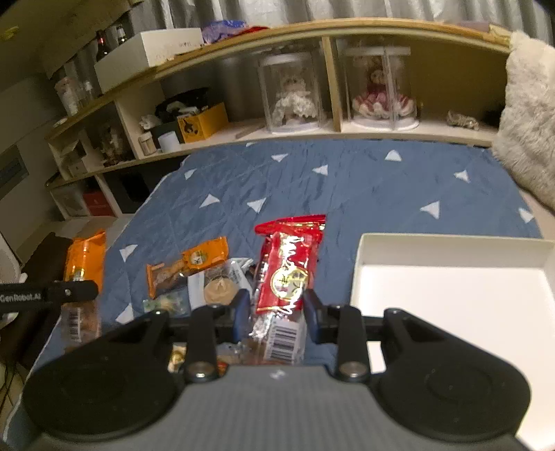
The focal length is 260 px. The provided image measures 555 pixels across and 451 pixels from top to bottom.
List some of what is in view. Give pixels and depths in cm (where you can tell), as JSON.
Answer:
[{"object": "yellow box", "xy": [205, 123], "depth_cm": 76.3}, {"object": "clear-wrapped round pastry", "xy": [222, 288]}, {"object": "white tray", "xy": [451, 253], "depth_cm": 27.6}, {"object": "smaller orange packet", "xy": [189, 267], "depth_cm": 34.2}, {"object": "red snack packet", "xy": [289, 267], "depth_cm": 15.8}, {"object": "furry cushion", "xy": [527, 121]}]

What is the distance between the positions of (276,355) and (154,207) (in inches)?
18.67

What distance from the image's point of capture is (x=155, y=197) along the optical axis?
0.540 meters

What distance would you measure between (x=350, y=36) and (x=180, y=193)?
1.802 ft

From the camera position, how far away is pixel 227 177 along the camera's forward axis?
531 mm

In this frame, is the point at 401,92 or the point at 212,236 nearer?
the point at 212,236

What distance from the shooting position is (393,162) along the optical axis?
472 mm

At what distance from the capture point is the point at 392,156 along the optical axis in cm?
48.6

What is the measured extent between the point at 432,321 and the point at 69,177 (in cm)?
157.0

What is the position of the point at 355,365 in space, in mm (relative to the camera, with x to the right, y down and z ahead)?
(20, 33, 57)

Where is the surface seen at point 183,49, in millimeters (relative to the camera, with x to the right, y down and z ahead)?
(-304, -604, 632)

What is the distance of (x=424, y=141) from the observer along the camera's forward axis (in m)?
0.532

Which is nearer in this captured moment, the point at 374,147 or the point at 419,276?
the point at 419,276

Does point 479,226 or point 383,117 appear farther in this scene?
point 383,117

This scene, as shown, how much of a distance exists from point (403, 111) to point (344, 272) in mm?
481

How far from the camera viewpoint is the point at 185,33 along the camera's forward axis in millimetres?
617

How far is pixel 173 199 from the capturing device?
0.513m

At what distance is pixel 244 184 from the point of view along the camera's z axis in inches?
19.65
